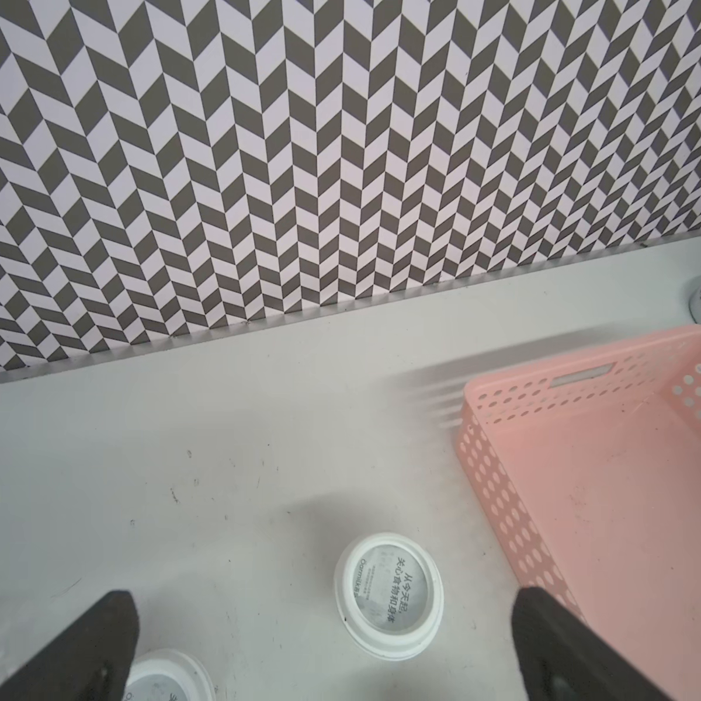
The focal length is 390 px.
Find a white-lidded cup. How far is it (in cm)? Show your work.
Pixel: (386, 575)
Edge pixels: (335, 596), (443, 596)
Size in the image = 443 - 335 = 108 px
Actual size ~ 6.7 cm
Depth = focal length * actual size / size in the image = 390 * 6.7 / 108 = 24.2 cm
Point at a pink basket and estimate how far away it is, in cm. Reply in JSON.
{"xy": [647, 465], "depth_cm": 38.0}
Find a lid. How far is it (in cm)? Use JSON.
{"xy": [168, 675], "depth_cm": 22.7}
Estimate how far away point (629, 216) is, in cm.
55.1
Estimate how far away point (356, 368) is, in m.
0.458
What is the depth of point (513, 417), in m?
0.391
